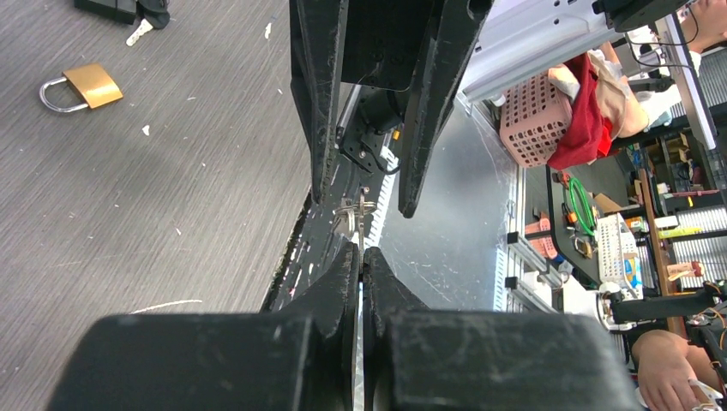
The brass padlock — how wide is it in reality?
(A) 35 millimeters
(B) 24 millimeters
(A)
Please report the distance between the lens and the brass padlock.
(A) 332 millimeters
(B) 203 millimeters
(A)
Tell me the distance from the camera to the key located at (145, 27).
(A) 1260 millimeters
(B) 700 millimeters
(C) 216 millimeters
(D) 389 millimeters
(D)
